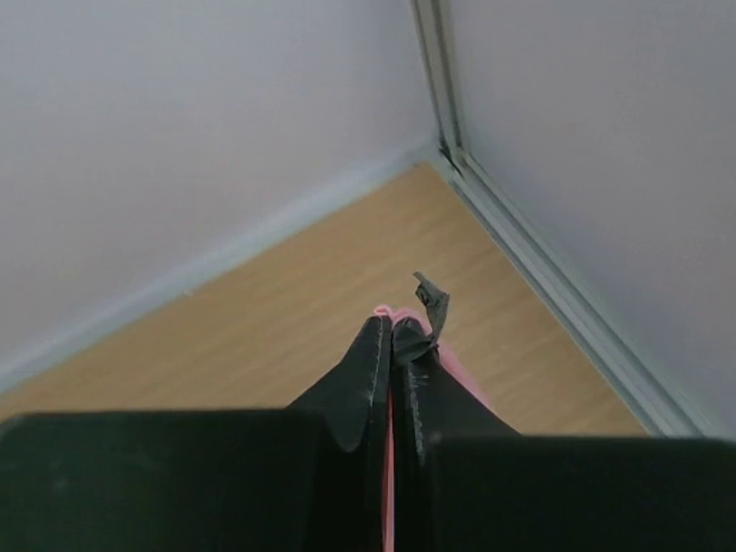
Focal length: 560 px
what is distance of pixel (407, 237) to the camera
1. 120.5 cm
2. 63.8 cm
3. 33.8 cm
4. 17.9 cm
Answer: 2. 63.8 cm
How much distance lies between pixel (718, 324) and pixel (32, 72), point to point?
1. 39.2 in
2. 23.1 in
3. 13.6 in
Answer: 2. 23.1 in
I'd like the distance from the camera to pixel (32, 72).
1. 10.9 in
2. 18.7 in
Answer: 2. 18.7 in
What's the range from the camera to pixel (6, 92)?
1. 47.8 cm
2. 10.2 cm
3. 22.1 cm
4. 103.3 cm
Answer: 1. 47.8 cm
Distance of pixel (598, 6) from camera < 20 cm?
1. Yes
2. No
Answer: 2. No
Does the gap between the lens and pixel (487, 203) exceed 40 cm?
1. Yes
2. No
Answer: 1. Yes
